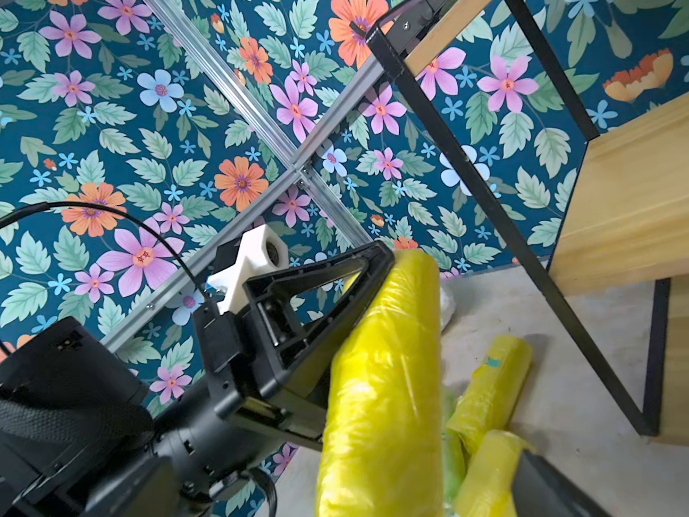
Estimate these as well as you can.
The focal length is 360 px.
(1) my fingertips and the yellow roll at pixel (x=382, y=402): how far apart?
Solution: 3.8 cm.
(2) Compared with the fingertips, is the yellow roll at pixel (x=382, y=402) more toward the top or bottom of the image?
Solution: Top.
